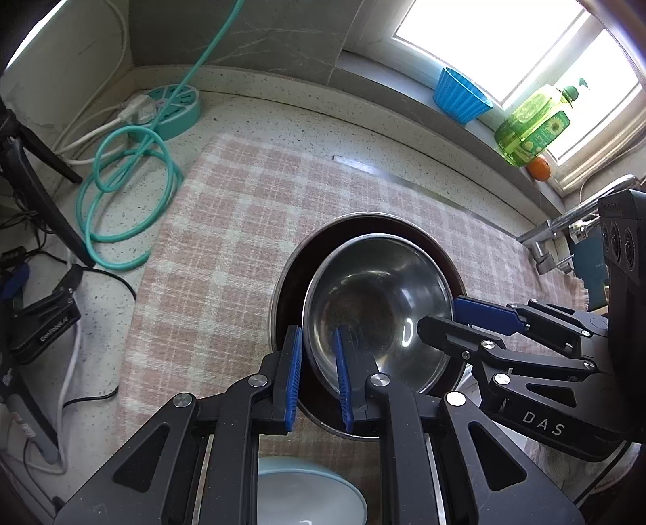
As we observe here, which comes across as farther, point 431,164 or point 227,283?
point 431,164

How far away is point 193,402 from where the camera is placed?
0.209 feet

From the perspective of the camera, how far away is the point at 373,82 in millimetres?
291

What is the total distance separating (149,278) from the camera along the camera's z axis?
0.17m

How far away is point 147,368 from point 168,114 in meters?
0.29

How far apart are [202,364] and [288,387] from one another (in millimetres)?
120

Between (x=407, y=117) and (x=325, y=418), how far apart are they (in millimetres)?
420

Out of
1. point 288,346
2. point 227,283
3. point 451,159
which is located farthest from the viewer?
point 451,159

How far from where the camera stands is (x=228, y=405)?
0.211ft

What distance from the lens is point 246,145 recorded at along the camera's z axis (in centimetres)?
24.0

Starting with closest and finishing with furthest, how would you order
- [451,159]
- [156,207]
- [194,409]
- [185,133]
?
[194,409], [156,207], [185,133], [451,159]

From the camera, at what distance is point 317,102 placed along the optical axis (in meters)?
0.33

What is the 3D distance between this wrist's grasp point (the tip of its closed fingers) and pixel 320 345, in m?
0.02

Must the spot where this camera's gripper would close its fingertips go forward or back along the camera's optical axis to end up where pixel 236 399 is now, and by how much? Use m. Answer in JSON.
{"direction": "back", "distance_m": 0.063}

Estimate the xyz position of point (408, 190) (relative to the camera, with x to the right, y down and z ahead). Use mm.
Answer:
(115, -99, 294)

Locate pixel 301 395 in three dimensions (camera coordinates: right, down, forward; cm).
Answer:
(-0.9, 6.5, 11.5)

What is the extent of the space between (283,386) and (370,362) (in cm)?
3.6

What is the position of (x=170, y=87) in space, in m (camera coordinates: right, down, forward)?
(-0.224, -0.274, 0.250)

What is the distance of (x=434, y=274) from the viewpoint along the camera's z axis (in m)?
0.16

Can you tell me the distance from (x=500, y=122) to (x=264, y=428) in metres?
0.64

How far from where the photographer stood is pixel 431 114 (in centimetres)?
32.1

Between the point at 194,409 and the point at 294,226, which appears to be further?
the point at 294,226

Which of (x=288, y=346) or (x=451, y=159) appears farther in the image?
(x=451, y=159)

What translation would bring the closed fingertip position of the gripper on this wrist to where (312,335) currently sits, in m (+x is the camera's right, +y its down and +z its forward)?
(-0.003, 0.004, 0.008)

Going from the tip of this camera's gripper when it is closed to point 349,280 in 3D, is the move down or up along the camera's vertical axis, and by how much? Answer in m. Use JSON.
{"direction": "up", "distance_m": 0.027}

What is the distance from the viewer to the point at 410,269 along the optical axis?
0.543 ft

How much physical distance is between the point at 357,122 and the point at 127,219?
1.174ft
